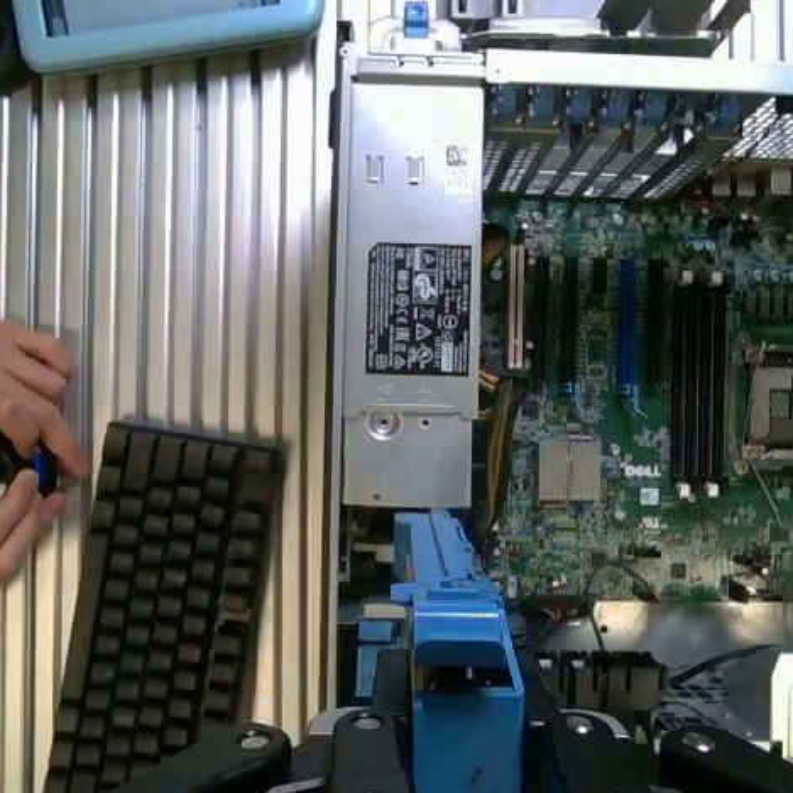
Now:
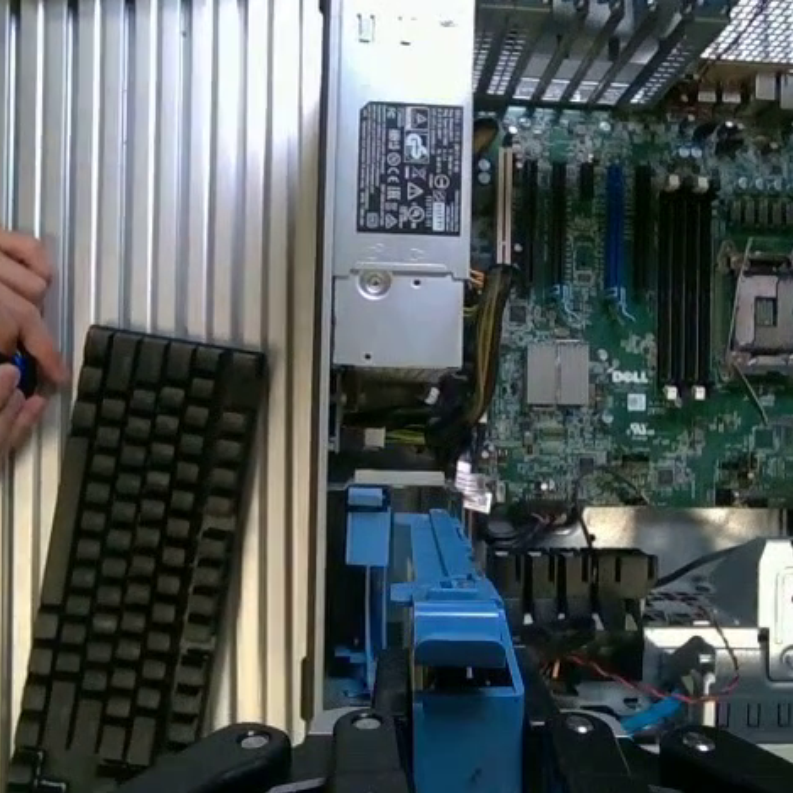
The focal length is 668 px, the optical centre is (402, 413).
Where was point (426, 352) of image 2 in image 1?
[436, 491]
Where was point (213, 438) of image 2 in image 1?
[229, 537]
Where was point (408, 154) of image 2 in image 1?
[416, 295]
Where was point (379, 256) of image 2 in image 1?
[388, 397]
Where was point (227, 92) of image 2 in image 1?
[241, 187]
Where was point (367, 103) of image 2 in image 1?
[376, 245]
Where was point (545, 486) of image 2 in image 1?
[557, 581]
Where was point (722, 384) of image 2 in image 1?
[737, 477]
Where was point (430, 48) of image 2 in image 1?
[438, 186]
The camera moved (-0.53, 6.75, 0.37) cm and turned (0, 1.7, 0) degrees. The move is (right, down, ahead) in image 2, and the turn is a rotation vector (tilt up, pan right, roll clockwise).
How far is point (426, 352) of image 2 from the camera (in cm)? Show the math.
Match in image 1: (436, 491)
Lens distortion: small
With the camera's turn undone = (436, 491) rotated by (0, -1.7, 0) degrees = (416, 491)
Parallax in y = 491 - 352 = 139 px
Pixels from centre = 491 - 413 = 78 px
Depth = (focal length × move down - pixels from centre × move ahead) / parallax = (668 × 6.75 - 78 × 0.37) / 139 = (4509 - 28.86) / 139 = 4480.14 / 139 = 32.2 cm
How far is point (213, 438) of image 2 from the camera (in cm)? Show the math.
Match in image 1: (229, 537)
Lens distortion: small
With the camera's turn undone = (229, 537) rotated by (0, -1.7, 0) degrees = (208, 538)
Parallax in y = 538 - 438 = 100 px
Pixels from centre = 538 - 413 = 125 px
Depth = (focal length × move down - pixels from centre × move ahead) / parallax = (668 × 6.75 - 125 × 0.37) / 100 = (4509 - 46.25) / 100 = 4462.75 / 100 = 44.6 cm
